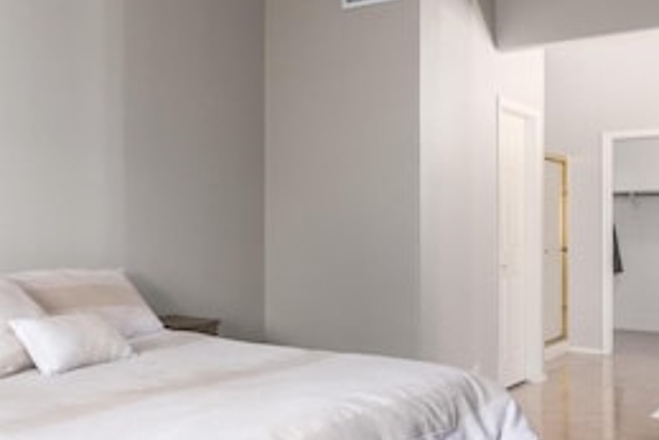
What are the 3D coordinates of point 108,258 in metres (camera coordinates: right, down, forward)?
(-1.08, 0.18, 4.11)

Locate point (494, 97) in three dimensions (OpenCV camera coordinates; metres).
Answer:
(0.97, -0.73, 5.20)

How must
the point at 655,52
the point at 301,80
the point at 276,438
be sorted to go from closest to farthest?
1. the point at 276,438
2. the point at 301,80
3. the point at 655,52

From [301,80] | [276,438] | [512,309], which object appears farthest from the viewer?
[512,309]

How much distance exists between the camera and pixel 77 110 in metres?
3.98

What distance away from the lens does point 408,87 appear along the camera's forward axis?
4.46 m

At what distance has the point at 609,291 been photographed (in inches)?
294

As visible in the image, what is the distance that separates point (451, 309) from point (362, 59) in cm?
142

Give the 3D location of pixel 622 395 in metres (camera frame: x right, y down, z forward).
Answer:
(1.88, 1.14, 5.81)

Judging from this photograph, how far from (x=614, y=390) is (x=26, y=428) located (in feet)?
15.7

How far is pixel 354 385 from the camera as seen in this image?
99.0 inches

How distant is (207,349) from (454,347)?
1.92 m

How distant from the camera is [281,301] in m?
4.95

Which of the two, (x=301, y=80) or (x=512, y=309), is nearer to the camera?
(x=301, y=80)

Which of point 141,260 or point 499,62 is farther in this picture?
point 499,62

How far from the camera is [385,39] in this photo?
14.9 feet

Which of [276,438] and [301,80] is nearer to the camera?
[276,438]

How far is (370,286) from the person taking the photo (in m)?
4.61

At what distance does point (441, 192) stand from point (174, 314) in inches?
60.7

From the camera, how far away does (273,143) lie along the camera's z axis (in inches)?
196

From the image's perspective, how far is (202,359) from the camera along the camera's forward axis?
297 centimetres

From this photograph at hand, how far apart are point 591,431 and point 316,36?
2.64 meters

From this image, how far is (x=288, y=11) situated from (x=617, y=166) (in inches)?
203
